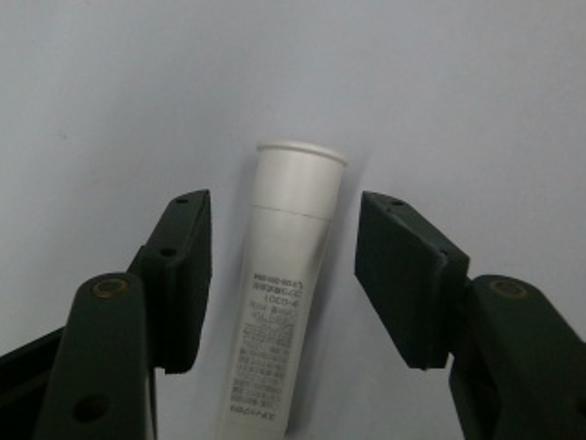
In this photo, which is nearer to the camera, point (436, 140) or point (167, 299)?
point (167, 299)

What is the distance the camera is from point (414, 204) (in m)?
0.135

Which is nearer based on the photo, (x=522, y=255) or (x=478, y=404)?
(x=478, y=404)

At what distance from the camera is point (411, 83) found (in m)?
0.136

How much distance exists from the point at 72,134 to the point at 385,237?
0.358 ft

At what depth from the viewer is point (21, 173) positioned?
0.425 ft

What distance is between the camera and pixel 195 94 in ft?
0.436

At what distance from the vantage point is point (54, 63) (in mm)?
131

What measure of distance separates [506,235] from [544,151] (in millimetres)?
31

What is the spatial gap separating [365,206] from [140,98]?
3.35 inches

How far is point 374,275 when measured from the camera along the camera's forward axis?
99mm

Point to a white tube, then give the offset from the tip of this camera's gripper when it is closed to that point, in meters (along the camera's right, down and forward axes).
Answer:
(282, 303), offset (-0.003, 0.020, -0.005)

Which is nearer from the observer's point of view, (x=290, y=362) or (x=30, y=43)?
(x=290, y=362)

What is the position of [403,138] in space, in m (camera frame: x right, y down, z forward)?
(0.036, -0.027, 0.136)

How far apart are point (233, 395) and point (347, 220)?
6.4 centimetres

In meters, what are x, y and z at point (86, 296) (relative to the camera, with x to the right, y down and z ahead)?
(-0.036, 0.013, 0.066)

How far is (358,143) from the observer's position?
135 mm

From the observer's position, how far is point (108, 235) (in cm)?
13.0
